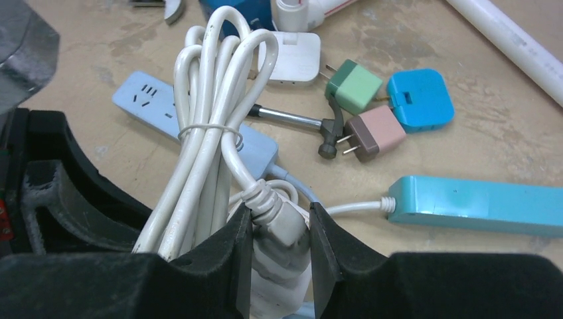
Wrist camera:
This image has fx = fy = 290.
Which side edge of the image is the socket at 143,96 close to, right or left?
left

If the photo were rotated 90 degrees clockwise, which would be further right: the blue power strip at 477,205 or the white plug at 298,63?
the white plug

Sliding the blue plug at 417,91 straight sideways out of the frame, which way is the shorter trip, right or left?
right

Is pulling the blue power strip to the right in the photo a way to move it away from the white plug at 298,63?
yes

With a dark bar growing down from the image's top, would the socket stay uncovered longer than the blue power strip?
no

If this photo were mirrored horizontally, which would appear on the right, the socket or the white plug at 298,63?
the socket

